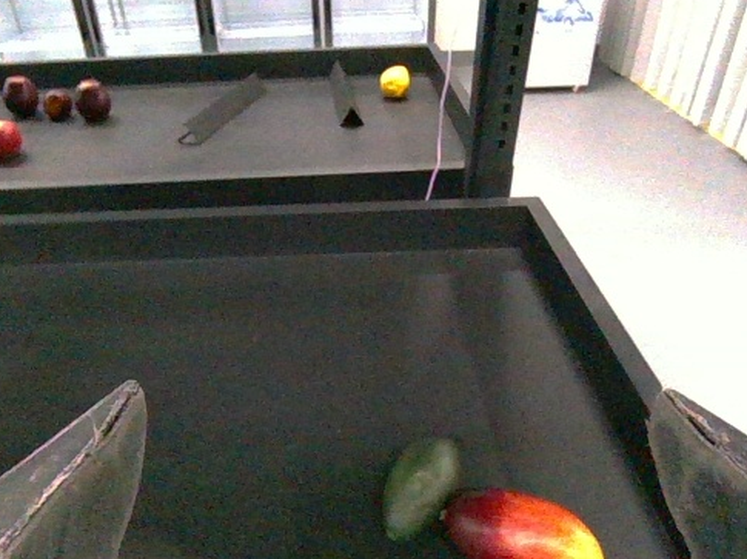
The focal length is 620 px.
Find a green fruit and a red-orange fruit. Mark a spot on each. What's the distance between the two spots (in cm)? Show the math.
Green fruit: at (419, 487), depth ≈ 49.5 cm
Red-orange fruit: at (525, 538), depth ≈ 45.5 cm
Gap across the image ≈ 7.9 cm
Depth gap = 49.5 − 45.5 = 4.0 cm
Distance = √(gap across the image² + depth gap²) = √(7.9² + 4.0²) = 8.9 cm
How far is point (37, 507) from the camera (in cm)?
7.0
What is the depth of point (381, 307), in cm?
78.2
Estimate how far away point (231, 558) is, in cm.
49.9
